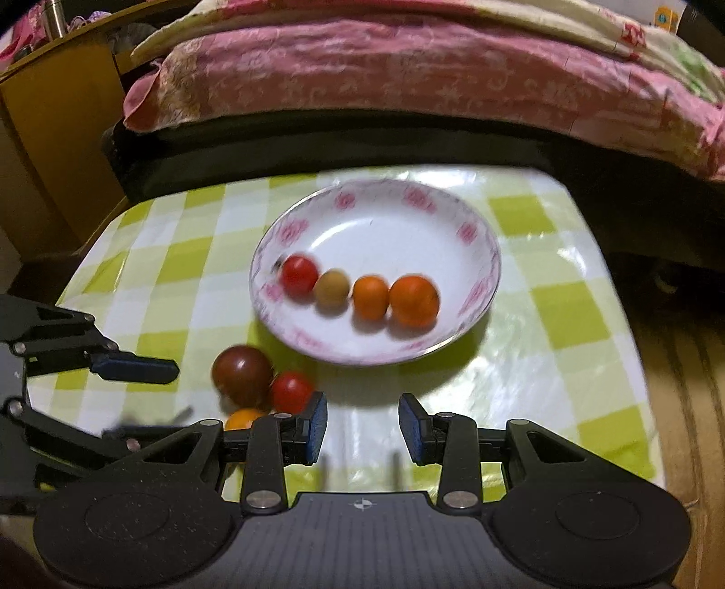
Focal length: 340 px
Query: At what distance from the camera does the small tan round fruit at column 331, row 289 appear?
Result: I'd estimate 0.23 m.
